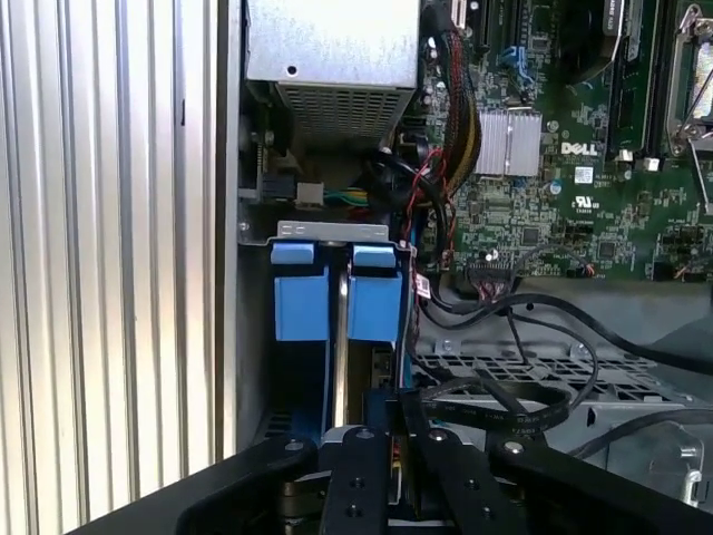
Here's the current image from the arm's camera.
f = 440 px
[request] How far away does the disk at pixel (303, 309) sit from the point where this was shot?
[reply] It's roughly 17.8 cm from the lens.
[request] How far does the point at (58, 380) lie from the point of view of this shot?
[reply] That's 33.0 cm.
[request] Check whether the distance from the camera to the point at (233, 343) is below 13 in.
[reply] Yes
